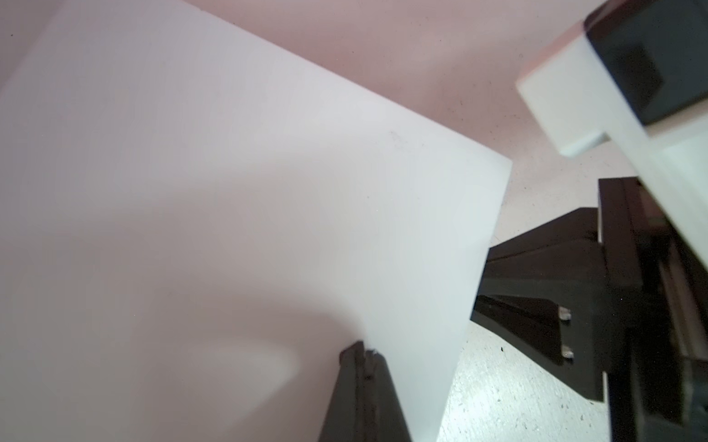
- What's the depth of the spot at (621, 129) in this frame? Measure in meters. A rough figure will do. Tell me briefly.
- Approximately 0.08 m.
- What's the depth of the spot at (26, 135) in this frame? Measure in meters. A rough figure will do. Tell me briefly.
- Approximately 0.09 m.
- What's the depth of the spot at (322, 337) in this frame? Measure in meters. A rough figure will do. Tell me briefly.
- Approximately 0.10 m.
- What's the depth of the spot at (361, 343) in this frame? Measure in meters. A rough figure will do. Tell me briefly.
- Approximately 0.11 m.
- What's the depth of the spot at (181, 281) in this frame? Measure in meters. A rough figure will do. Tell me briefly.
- Approximately 0.10 m.
